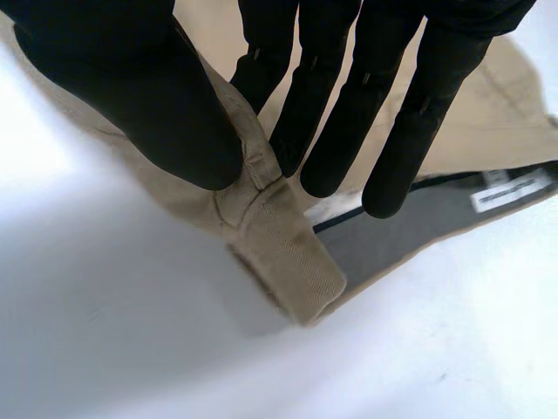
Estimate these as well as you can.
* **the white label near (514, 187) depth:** 32.0 centimeters
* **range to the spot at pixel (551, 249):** 32.0 centimeters
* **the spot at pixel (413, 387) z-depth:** 21.2 centimeters
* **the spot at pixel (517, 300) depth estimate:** 27.8 centimeters
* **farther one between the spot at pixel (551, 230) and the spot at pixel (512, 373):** The spot at pixel (551, 230)
